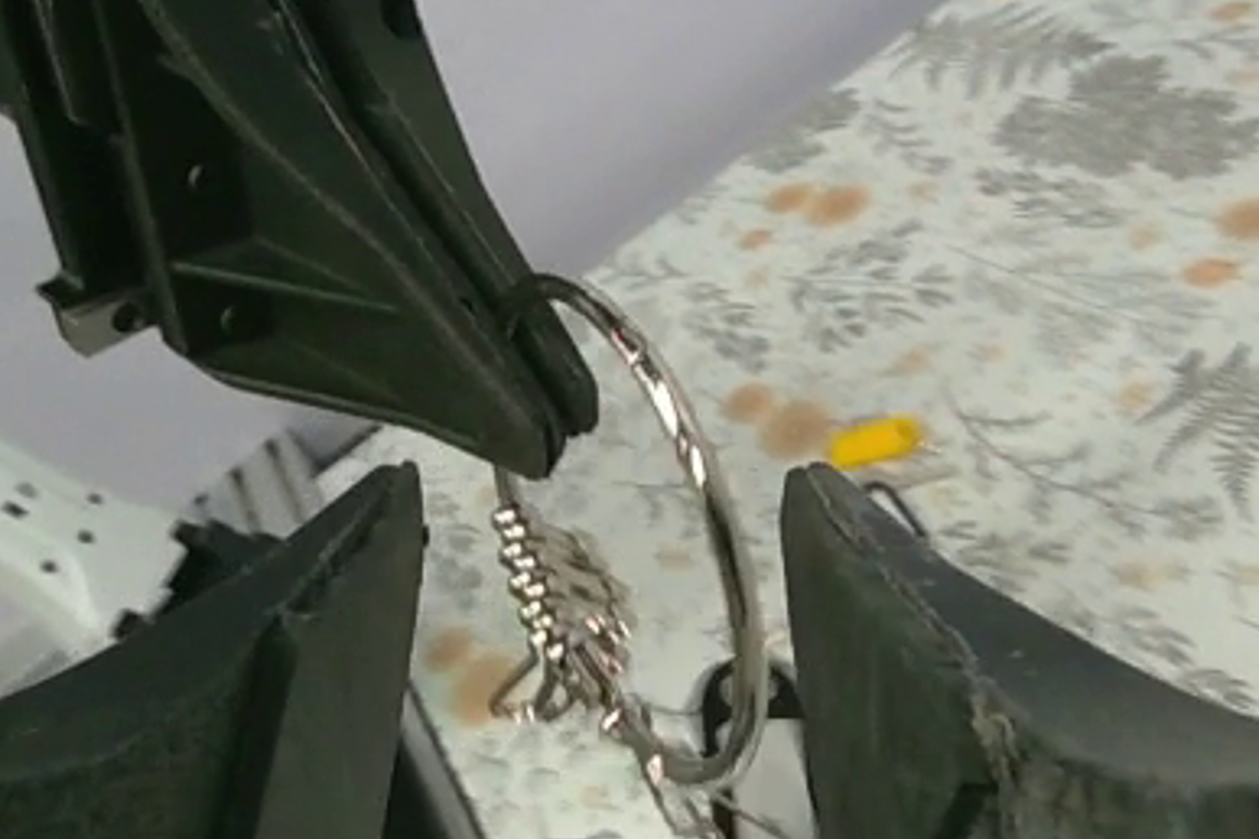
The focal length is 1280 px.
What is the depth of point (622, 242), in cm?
92.1
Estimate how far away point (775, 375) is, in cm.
68.4
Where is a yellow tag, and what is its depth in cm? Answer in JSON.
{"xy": [876, 443], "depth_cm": 60.8}
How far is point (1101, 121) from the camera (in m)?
0.711
